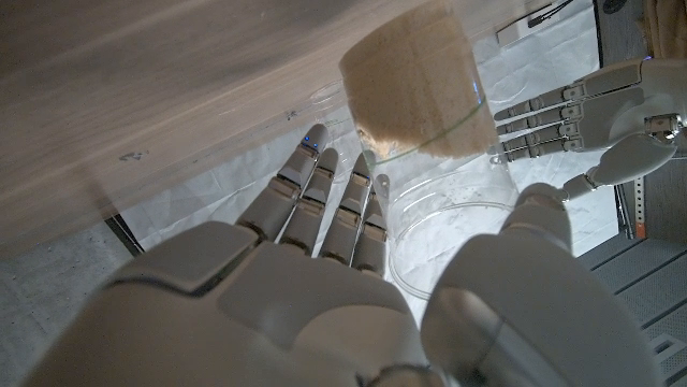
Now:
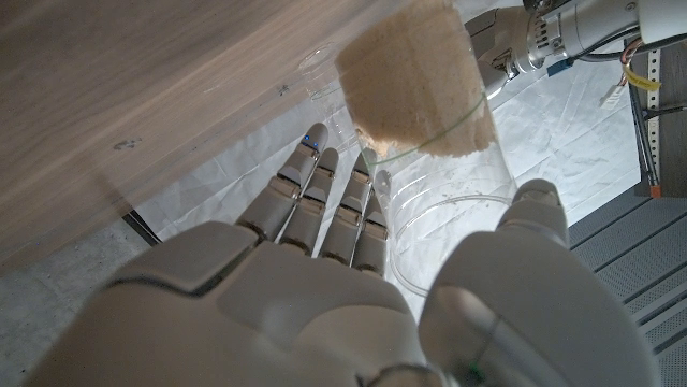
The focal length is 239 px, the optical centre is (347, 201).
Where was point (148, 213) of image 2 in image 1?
[134, 219]
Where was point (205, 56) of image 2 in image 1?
[230, 85]
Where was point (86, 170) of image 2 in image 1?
[85, 177]
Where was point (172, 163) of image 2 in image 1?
[169, 174]
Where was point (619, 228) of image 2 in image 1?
[598, 276]
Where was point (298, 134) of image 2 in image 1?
hidden
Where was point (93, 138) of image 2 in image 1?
[103, 149]
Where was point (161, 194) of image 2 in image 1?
[150, 200]
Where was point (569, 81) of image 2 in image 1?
hidden
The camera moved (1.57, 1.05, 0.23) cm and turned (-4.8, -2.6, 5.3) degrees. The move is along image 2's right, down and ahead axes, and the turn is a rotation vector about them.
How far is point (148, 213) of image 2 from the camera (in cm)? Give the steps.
In image 1: (134, 219)
Lens distortion: small
Corrected for the turn = (134, 219) rotated by (4.8, 2.6, -5.3) degrees = (155, 217)
Parallax in x = 155 - 148 = 7 px, too small to triangulate
Depth by eye: about 70.0 cm
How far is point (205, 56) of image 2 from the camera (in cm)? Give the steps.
In image 1: (230, 85)
Lens distortion: small, but non-square pixels can throw off triangulation
Depth by eye: about 17.3 cm
